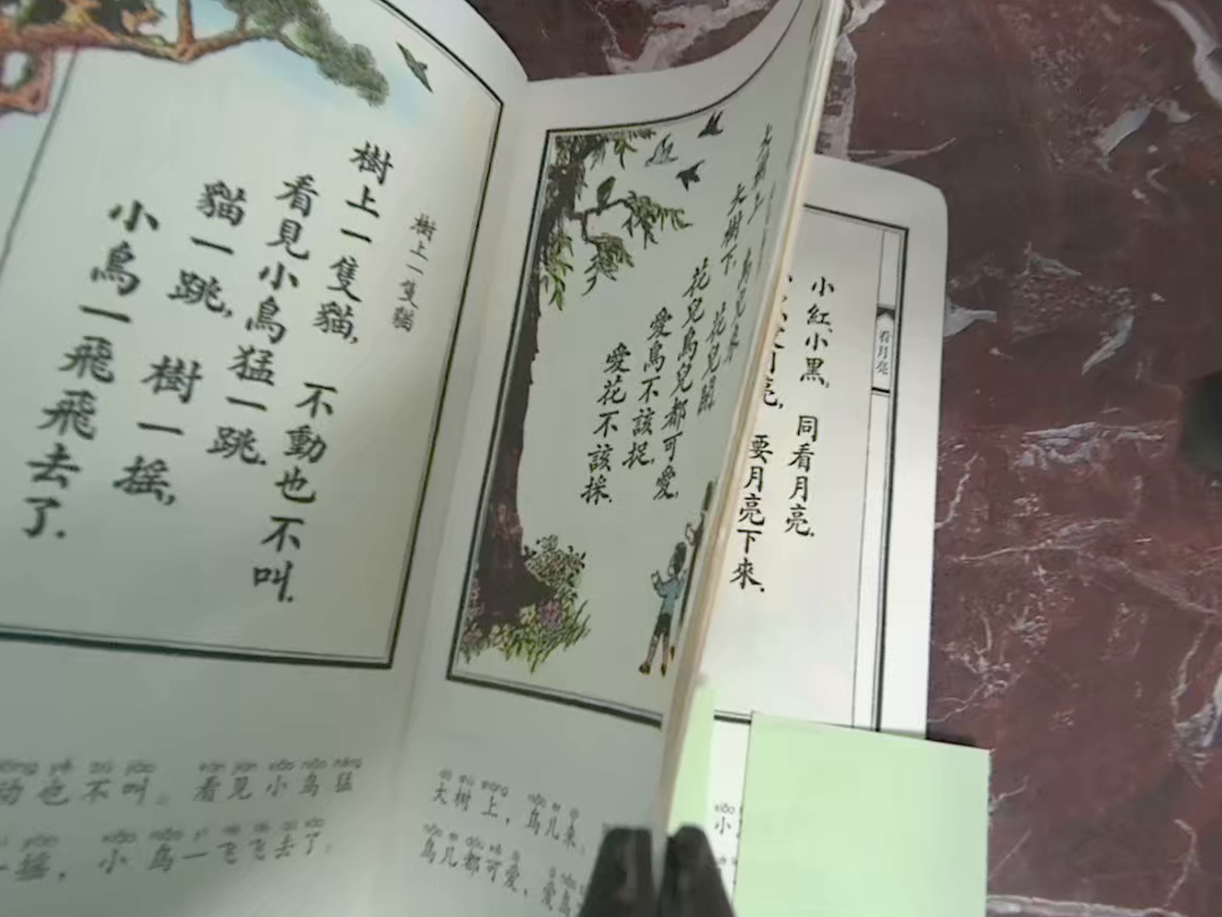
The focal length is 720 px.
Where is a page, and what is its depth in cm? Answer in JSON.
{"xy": [655, 167], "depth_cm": 20.5}
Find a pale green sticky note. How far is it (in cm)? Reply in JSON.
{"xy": [863, 827], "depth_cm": 21.2}
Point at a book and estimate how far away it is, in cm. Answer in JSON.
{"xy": [254, 400], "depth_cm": 16.6}
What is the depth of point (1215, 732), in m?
0.242
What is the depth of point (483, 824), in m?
0.180
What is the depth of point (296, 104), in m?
0.176
